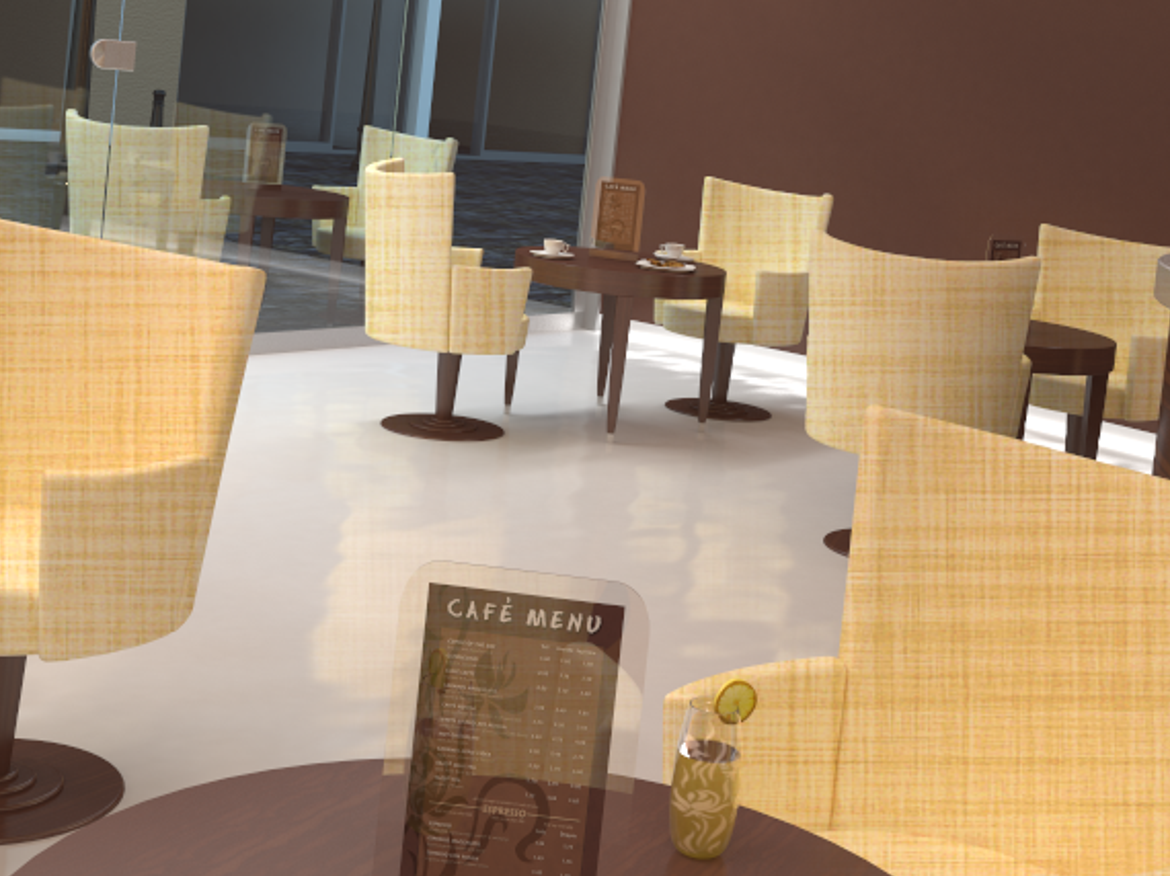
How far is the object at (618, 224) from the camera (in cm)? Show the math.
Edge pixels: (623, 179), (616, 253)
Actual size ≈ 30.7 cm
Apparent size = √((623 − 616)² + (253 − 179)²) = 74 px
Focal length ≈ 1820 px
Distance from the camera = focal length × actual size ÷ apparent size = 1820 × 30.7 ÷ 74 = 755.1 cm
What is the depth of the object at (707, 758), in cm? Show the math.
Edge pixels: (732, 679), (698, 859)
Actual size ≈ 18.0 cm
Apparent size = √((732 − 698)² + (859 − 679)²) = 183 px
Distance from the camera = focal length × actual size ÷ apparent size = 1820 × 18.0 ÷ 183 = 179.0 cm
